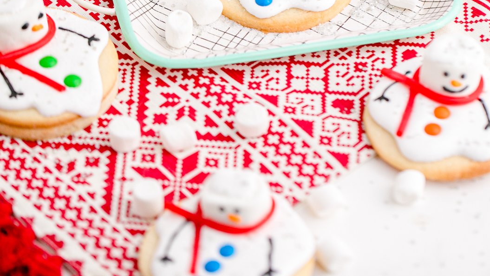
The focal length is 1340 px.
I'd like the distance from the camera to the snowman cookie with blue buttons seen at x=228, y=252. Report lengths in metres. Depth: 0.549 m.
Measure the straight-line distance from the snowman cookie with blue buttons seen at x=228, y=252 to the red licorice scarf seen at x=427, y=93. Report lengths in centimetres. Best guess: 11.6 cm.
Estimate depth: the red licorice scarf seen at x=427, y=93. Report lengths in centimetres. 59.9 cm, roughly.
